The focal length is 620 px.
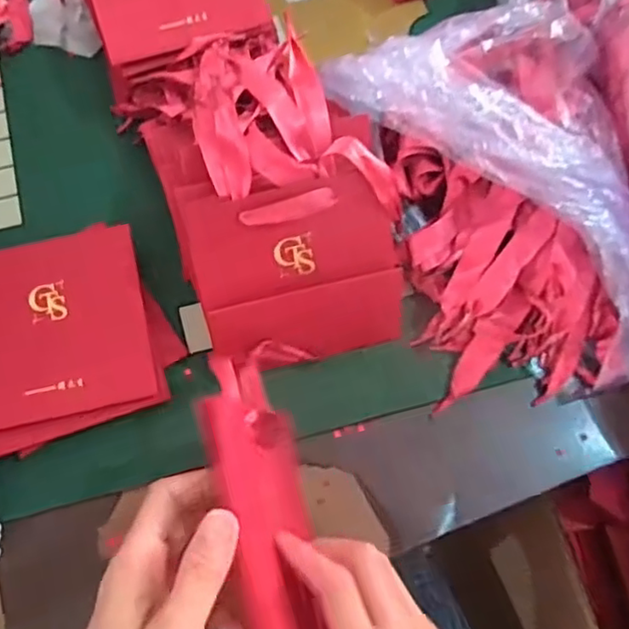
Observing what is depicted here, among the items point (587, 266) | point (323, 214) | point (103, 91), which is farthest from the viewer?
point (103, 91)

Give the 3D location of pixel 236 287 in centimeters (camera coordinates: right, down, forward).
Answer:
(-5.5, -1.9, 42.4)

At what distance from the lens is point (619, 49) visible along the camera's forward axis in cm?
49.3

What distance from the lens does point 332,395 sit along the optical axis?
0.505 meters

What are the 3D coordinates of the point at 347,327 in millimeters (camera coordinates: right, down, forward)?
(23, 9, 459)

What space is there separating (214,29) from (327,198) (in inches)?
8.11

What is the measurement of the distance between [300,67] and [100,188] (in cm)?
20.6

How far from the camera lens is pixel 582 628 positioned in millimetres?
515

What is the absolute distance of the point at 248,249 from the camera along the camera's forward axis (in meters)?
0.416

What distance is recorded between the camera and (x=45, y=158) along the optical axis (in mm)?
518

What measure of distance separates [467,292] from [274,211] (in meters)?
0.158

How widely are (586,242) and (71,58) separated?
47.1 centimetres

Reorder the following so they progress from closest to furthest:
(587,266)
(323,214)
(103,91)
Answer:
(323,214) → (587,266) → (103,91)

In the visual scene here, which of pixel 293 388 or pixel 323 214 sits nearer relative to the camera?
pixel 323 214

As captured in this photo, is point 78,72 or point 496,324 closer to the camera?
point 496,324

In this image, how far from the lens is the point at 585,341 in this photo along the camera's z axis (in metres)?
0.483

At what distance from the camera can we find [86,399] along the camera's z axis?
16.93 inches

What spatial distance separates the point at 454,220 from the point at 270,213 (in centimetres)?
15.5

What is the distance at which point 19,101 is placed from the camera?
1.743 ft

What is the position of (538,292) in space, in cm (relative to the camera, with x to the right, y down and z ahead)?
(15.8, -1.7, 46.6)

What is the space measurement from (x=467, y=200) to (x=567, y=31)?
14.0cm

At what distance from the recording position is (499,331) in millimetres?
466
